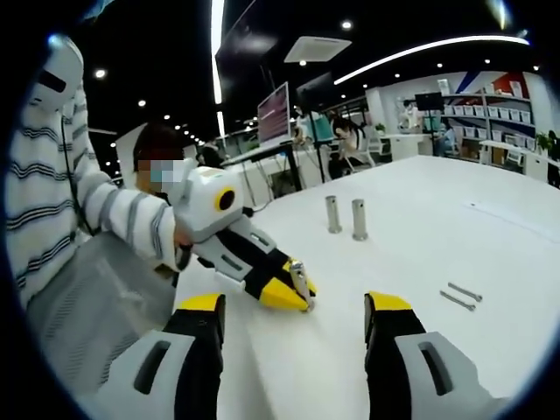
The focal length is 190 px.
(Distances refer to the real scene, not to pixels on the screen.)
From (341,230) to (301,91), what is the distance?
77.24 inches

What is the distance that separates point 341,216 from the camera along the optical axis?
0.38 m

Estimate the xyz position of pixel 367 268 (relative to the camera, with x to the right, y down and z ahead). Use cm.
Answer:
(10.2, 7.1, 22.1)

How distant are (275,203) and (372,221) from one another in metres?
0.32

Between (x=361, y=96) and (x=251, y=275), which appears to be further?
(x=361, y=96)

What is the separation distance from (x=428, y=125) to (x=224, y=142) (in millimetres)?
5082

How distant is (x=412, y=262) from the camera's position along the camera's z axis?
201 mm

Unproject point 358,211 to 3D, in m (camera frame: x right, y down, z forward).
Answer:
(0.104, -0.004, 0.267)

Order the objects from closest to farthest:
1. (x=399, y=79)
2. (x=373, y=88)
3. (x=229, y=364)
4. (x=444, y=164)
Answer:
1. (x=229, y=364)
2. (x=444, y=164)
3. (x=399, y=79)
4. (x=373, y=88)

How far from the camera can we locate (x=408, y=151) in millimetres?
2646

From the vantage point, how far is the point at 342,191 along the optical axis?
52.9 centimetres

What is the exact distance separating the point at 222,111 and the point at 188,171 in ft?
17.16

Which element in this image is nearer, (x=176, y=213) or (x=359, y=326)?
(x=359, y=326)

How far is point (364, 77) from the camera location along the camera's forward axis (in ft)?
14.04

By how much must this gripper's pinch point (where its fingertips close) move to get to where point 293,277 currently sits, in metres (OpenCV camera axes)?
(0.000, -0.002, 0.040)

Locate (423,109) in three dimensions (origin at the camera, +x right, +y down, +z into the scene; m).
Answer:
(2.593, -2.007, 2.442)

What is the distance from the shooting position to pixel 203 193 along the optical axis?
15.7 centimetres

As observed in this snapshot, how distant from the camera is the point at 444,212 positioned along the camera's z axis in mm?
279

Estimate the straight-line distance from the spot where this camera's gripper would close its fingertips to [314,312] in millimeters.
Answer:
73

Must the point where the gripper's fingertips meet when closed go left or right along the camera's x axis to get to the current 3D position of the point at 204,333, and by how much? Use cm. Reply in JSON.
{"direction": "left", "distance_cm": 5.6}

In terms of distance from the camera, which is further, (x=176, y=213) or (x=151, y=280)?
(x=151, y=280)

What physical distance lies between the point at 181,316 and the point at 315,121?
2.00m

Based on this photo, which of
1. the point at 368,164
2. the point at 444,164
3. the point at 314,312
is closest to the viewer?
the point at 314,312

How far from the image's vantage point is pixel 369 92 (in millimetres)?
4623

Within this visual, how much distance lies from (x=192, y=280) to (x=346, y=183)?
528mm

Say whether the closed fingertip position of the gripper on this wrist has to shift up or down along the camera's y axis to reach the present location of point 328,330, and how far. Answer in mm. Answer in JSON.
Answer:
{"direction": "down", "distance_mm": 52}

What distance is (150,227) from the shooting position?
18.8 centimetres
